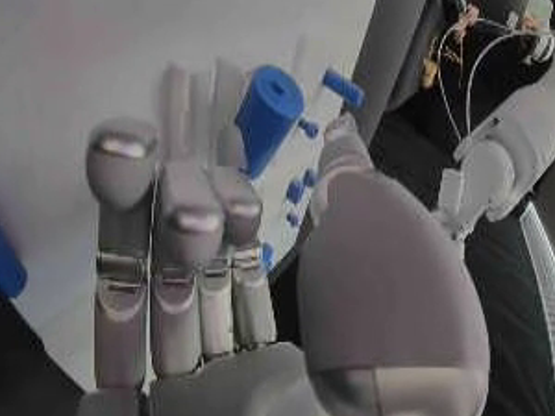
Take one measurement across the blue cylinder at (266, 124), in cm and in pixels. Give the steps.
Physical span ≈ 3.1 cm
Opposite edges: (240, 107), (285, 136)
Apparent span = √((285 − 240)² + (136 − 107)²) = 54 px
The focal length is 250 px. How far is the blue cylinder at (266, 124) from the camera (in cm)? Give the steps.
Distance = focal length × physical span / apparent span = 250 × 3.1 / 54 = 14.4 cm
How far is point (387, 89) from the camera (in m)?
0.551
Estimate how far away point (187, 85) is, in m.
0.122
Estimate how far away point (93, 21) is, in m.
0.073
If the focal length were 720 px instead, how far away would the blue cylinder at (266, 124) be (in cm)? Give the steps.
Distance = focal length × physical span / apparent span = 720 × 3.1 / 54 = 41.3 cm
